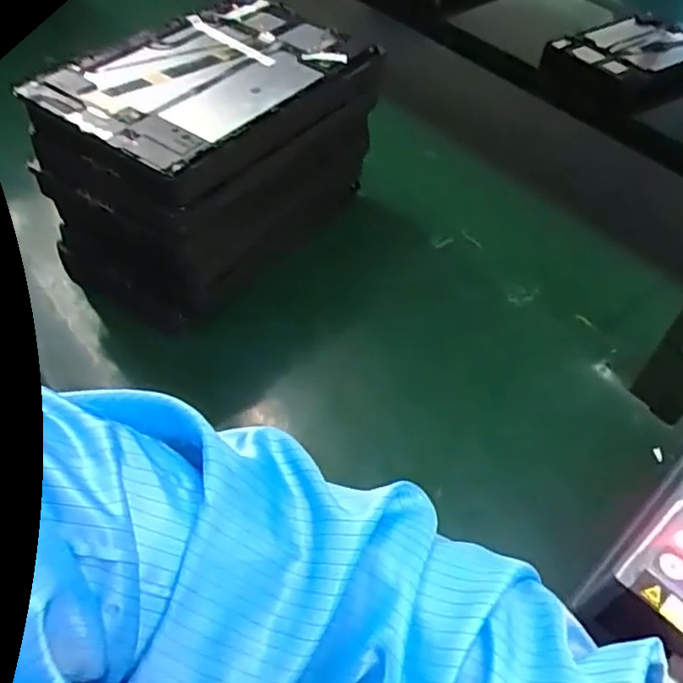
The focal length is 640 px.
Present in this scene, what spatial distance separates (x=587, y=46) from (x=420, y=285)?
545 millimetres

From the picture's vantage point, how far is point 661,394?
1.560 ft

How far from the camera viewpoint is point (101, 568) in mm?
210

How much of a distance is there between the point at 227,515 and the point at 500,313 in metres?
0.383

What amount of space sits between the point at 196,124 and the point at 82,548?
309 millimetres

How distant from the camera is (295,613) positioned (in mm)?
246

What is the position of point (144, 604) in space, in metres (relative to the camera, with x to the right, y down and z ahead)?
(-0.067, 0.090, 0.224)

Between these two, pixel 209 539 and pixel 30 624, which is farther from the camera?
pixel 209 539

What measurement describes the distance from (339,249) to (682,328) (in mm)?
278

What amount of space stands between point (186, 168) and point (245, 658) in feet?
0.941

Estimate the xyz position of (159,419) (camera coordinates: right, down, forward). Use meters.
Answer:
(-0.078, 0.033, 0.281)

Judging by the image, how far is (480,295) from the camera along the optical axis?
1.877ft

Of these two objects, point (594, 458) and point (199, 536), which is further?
point (594, 458)

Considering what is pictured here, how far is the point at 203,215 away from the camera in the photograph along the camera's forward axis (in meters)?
0.434

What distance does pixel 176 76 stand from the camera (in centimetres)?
47.4

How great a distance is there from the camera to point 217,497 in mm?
240

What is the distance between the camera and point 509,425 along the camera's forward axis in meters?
0.502

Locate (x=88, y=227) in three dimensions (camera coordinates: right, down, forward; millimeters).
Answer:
(-193, -87, 492)

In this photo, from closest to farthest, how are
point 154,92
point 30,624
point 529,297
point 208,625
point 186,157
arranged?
point 30,624 < point 208,625 < point 186,157 < point 154,92 < point 529,297

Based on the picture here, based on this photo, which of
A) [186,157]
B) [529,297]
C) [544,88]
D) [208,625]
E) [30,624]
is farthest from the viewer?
[544,88]

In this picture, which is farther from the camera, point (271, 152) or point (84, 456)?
point (271, 152)

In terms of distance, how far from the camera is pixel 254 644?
241mm

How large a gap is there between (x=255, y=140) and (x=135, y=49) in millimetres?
143
